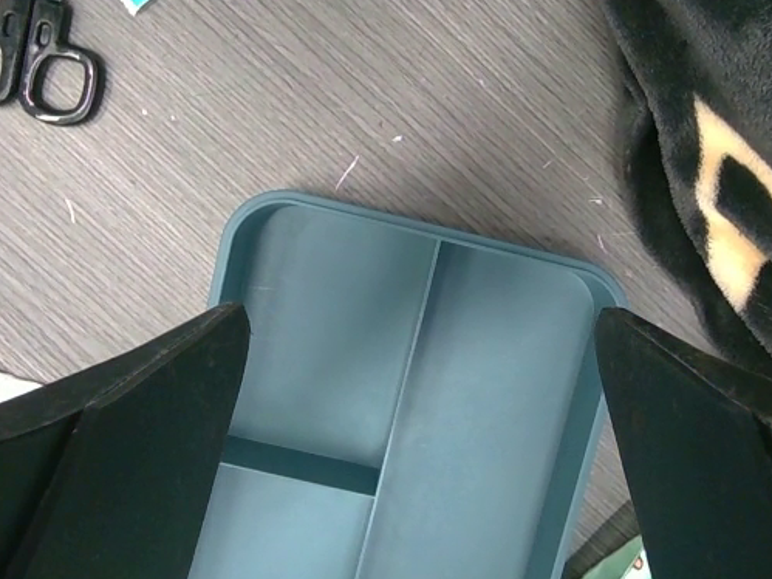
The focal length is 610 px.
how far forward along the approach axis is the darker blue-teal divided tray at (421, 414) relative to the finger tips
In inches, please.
1.1 inches in the pointing direction.

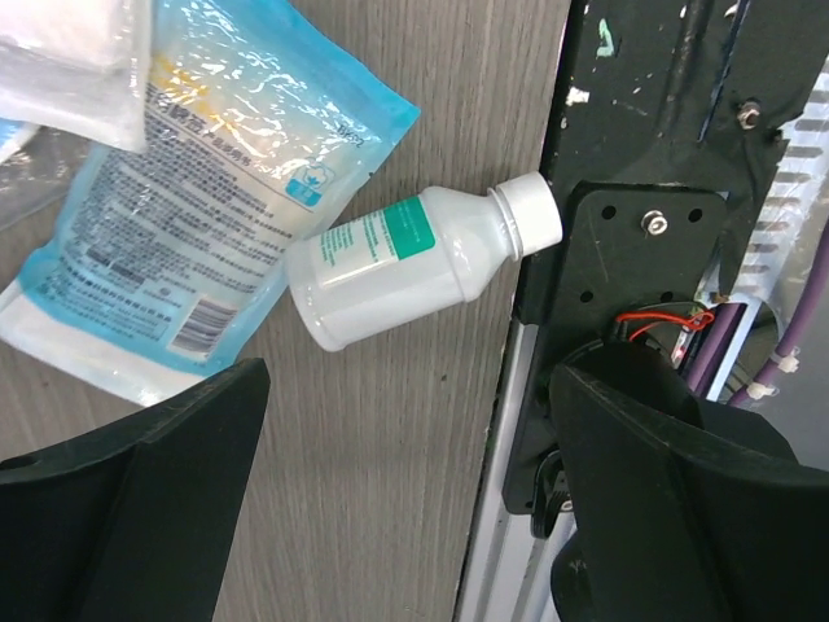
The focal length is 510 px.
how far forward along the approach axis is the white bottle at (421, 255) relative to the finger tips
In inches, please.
1.8 inches in the pointing direction.

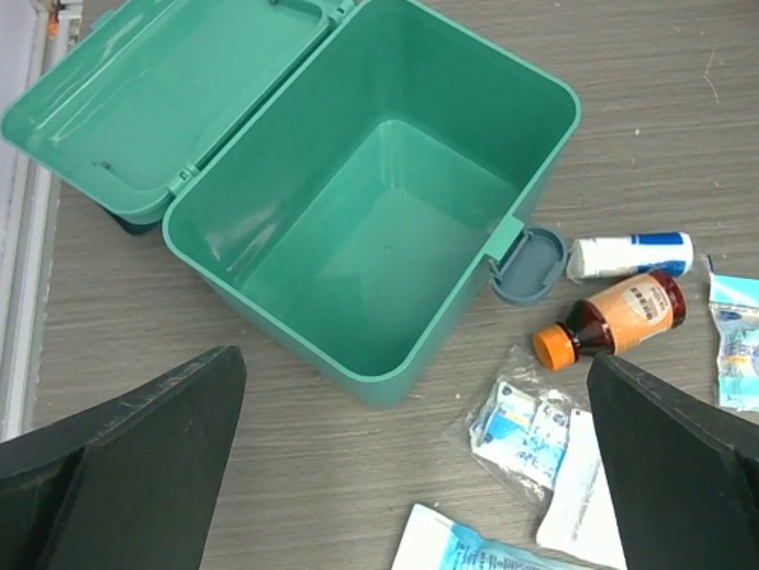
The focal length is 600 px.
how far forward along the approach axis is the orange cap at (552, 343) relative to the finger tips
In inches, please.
5.6 inches in the pointing direction.

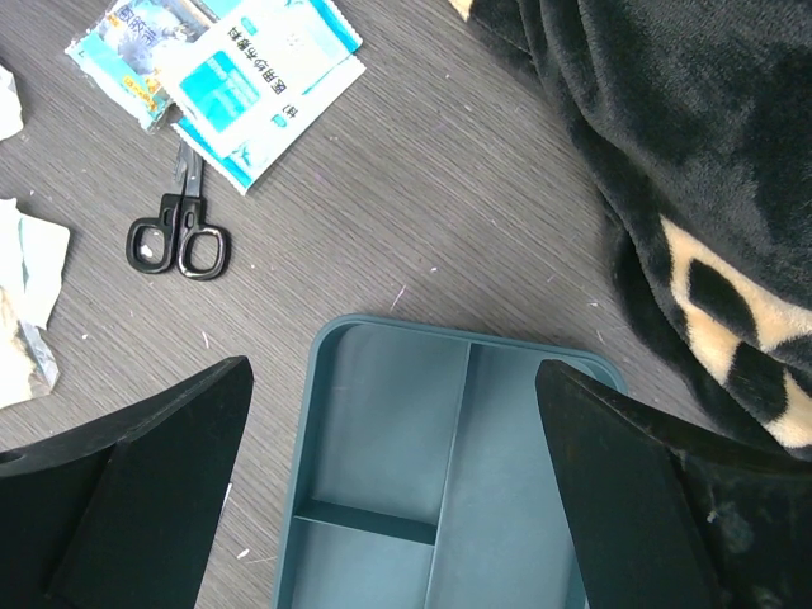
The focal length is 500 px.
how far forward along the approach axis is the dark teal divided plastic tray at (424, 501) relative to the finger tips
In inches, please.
0.5 inches in the pointing direction.

